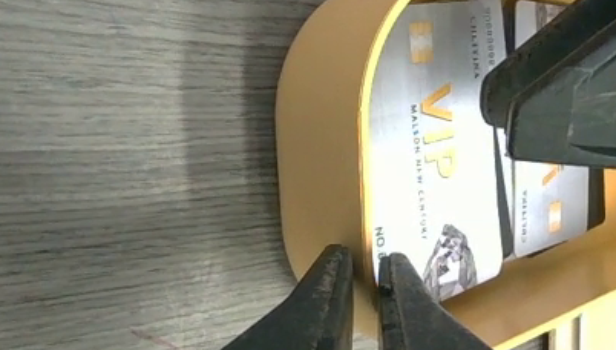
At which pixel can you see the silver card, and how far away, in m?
(440, 154), 0.184 m

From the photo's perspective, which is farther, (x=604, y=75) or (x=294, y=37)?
(x=294, y=37)

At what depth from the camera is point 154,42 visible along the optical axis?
6.17 inches

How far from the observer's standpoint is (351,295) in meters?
0.14

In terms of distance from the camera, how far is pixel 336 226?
0.487 ft

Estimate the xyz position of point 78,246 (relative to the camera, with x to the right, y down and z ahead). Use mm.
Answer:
(-50, 16, 152)

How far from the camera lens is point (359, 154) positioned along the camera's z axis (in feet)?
0.45

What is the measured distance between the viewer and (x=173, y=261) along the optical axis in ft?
0.54

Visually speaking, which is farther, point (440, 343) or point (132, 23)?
point (132, 23)

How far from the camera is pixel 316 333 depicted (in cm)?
9.2

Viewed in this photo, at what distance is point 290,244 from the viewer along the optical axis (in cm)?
16.8

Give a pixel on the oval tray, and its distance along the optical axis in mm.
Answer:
(321, 138), 149 mm

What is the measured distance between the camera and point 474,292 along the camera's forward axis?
19.9 cm

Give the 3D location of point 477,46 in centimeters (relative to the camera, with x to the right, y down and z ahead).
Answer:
(4.9, -3.7, 18.8)

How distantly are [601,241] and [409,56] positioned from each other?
0.355ft

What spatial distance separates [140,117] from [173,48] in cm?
1.8

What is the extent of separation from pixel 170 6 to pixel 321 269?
0.07 m

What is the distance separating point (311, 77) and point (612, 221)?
0.14 metres

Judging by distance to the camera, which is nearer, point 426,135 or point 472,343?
point 472,343
